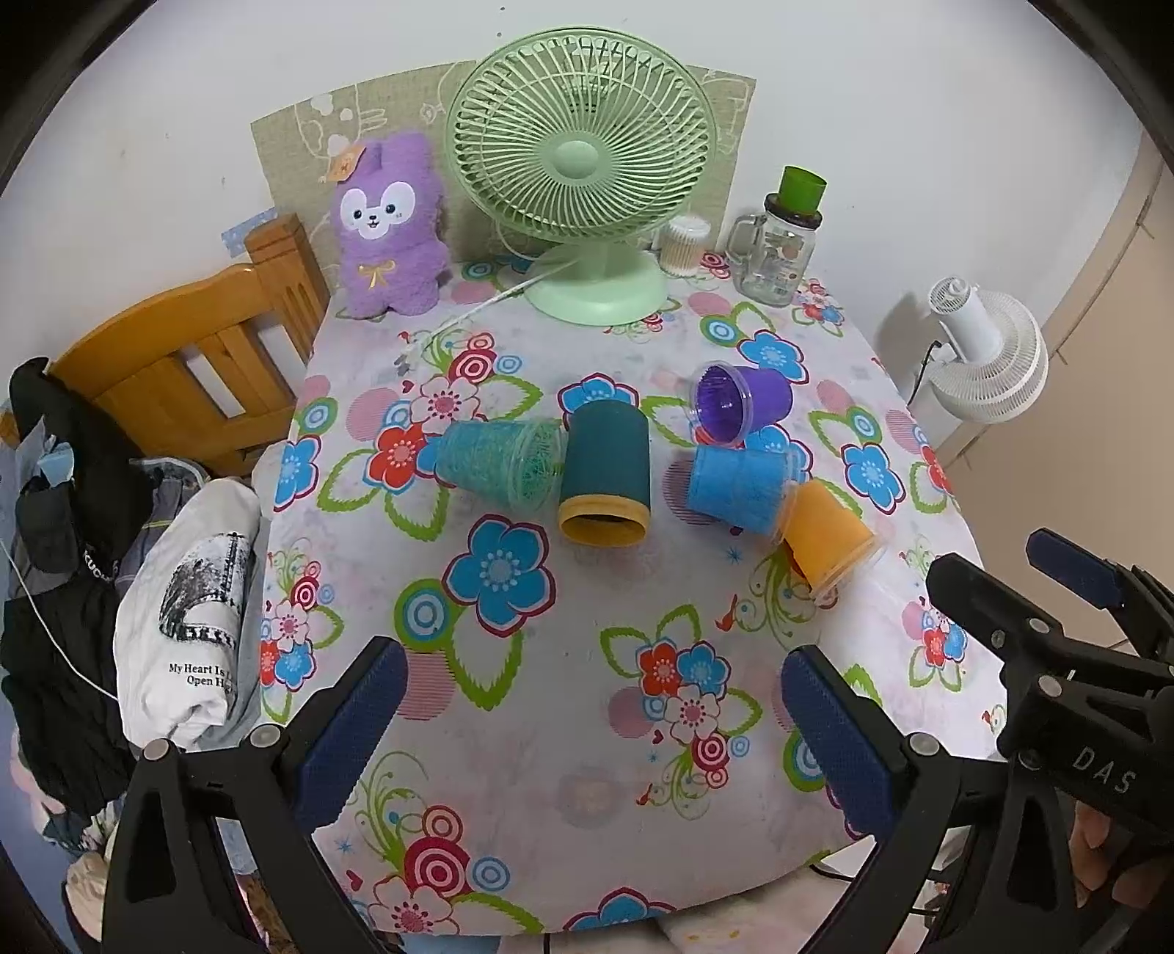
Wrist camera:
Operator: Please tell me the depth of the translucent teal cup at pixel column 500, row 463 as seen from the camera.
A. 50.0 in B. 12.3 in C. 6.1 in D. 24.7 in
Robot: B. 12.3 in
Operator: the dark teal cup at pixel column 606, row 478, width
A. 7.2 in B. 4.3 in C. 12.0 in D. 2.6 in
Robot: D. 2.6 in
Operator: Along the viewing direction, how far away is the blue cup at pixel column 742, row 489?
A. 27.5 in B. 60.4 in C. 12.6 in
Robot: C. 12.6 in
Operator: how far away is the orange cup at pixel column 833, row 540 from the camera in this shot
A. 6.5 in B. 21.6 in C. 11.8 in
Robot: C. 11.8 in
